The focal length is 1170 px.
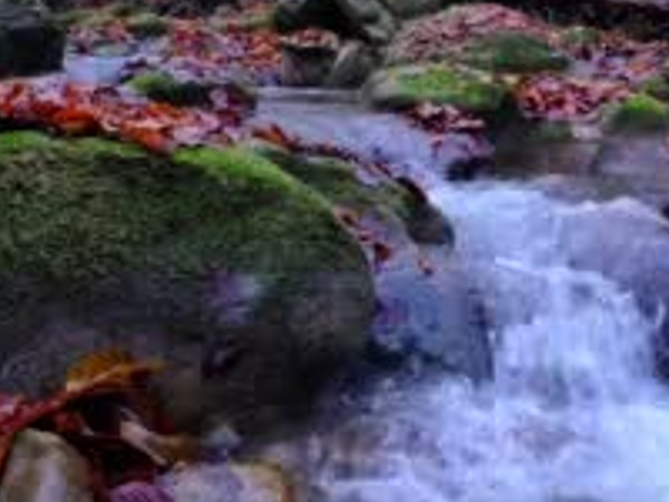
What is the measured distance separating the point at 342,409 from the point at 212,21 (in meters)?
12.3

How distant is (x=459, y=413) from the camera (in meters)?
4.46

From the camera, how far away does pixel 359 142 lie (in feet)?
25.9

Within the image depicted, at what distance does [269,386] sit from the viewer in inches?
165

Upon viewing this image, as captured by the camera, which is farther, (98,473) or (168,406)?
(168,406)

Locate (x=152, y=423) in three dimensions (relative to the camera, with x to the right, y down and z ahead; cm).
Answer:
(-55, 53, 364)

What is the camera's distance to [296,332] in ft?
13.9

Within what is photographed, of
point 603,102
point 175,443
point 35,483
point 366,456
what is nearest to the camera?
point 35,483

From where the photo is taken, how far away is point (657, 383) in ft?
15.9

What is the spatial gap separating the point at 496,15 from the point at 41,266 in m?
9.30

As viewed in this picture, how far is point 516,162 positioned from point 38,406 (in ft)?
17.3

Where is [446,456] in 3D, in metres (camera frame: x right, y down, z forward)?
(0.41, 0.74, 4.17)

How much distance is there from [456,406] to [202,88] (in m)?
4.83

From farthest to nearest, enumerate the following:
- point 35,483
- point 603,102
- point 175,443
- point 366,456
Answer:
point 603,102
point 366,456
point 175,443
point 35,483

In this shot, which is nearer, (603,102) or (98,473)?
(98,473)

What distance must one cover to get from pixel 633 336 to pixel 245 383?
1896mm

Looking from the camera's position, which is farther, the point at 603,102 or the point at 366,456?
the point at 603,102

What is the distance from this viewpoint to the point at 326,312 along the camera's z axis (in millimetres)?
4317

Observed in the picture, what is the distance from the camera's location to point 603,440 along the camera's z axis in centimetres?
437

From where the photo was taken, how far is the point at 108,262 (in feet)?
12.7

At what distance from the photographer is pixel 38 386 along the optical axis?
3.66 meters

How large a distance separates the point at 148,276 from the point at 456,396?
1.35 m

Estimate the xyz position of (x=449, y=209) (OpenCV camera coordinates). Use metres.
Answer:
(0.66, -0.24, 6.63)
